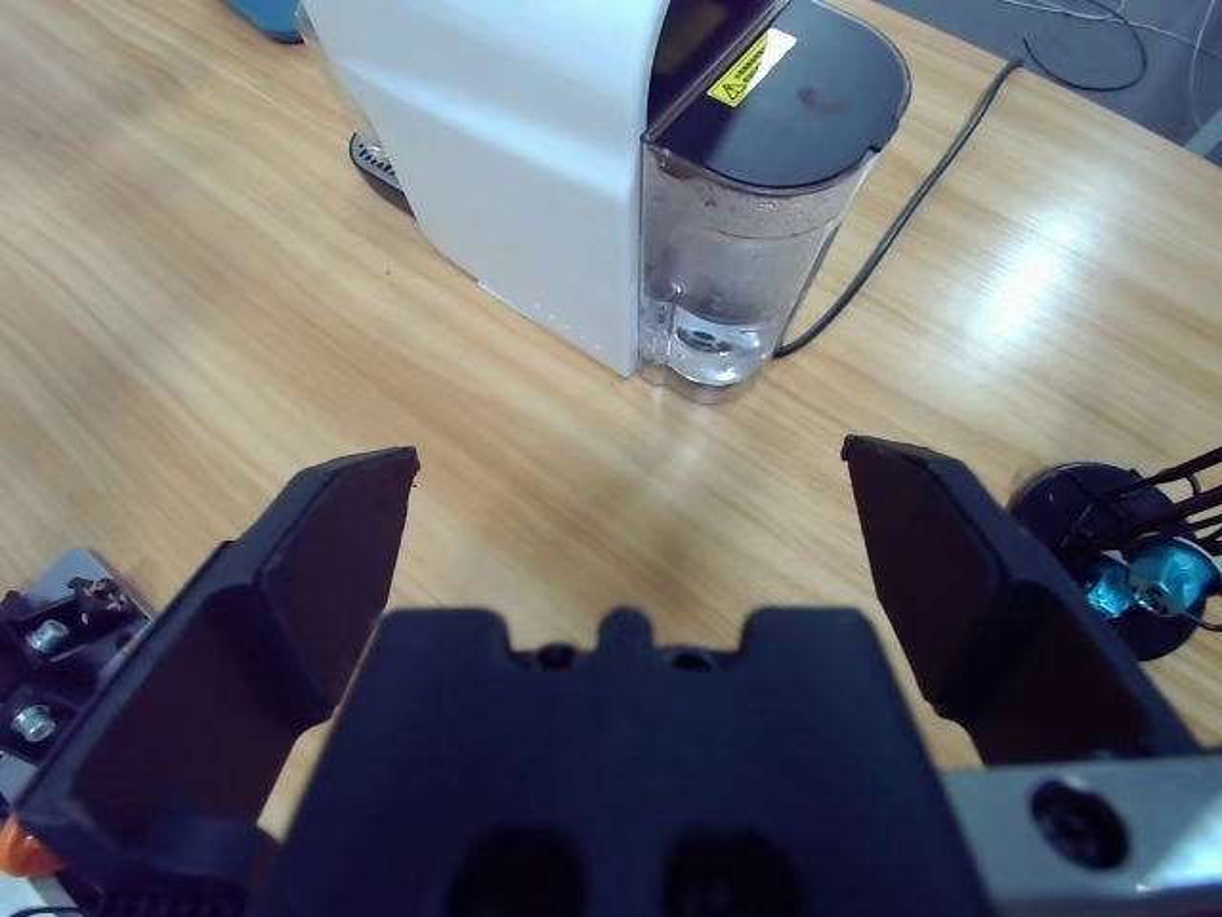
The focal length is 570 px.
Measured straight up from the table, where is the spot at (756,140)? 16.7 cm
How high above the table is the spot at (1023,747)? 23.3 cm
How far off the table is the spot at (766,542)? 0.0 cm
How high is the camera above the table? 31.5 cm
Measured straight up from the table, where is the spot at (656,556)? 0.0 cm
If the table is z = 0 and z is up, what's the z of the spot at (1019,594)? 24.1 cm
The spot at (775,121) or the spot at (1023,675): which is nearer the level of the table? the spot at (775,121)
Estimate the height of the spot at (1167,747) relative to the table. 25.4 cm
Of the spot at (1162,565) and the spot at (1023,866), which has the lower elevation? the spot at (1162,565)
